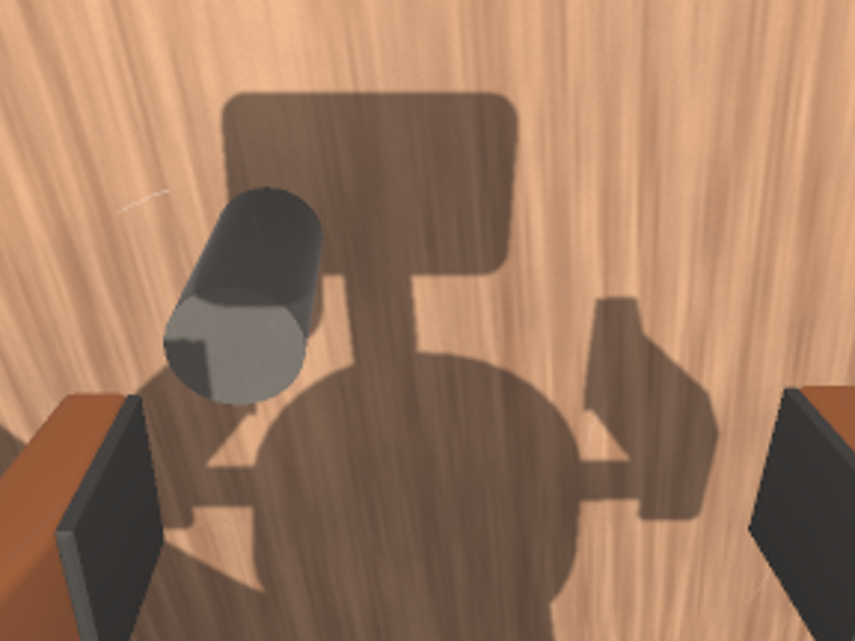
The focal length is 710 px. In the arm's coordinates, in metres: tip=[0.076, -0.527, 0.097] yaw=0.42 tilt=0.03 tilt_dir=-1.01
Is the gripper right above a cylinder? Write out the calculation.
Cylinder: pixel (247, 301)
Going straight down, the gripper lands at: (425, 218)
Error right in the picture: about -0.032 m
Error up in the picture: about 0.006 m (as if seen from straight overhead; perspective puts the point's pixel below the landing spot)
Picture right, in the arm's axes = (cos(yaw), sin(yaw)) = (cos(0.42), sin(0.42)) = (0.913, 0.408)
Picture up, in the arm's axes = (-sin(yaw), cos(yaw)) = (-0.408, 0.913)
Move = error right * picture right + error up * picture up = -0.032 * (0.913, 0.408) + 0.006 * (-0.408, 0.913) = (-0.032, -0.008) m
New position = tip + move = (0.076, -0.527) + (-0.032, -0.008) = (0.044, -0.535) m
Distance to move = sqrt((-0.032)^2 + (-0.008)^2) = 0.033 m
Lined up (within 0.02 m)? 0.033 >= 0.02, so no
